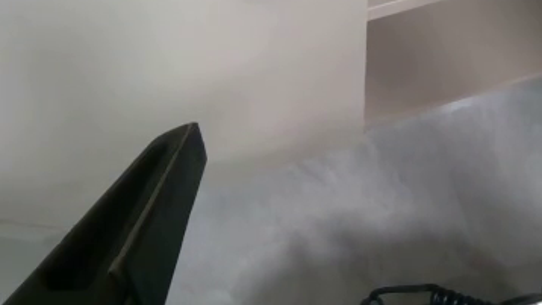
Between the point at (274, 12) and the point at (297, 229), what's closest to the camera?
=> Looks like the point at (274, 12).
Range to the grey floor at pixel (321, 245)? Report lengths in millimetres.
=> That's 726mm.
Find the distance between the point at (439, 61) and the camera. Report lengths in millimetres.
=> 640mm.
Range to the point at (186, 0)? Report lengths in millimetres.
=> About 265mm.
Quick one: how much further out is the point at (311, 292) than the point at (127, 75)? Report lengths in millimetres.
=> Approximately 384mm.
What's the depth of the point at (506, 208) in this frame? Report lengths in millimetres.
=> Roughly 700mm from the viewpoint.
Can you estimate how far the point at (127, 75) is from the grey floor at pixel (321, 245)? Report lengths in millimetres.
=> It comes to 466mm.
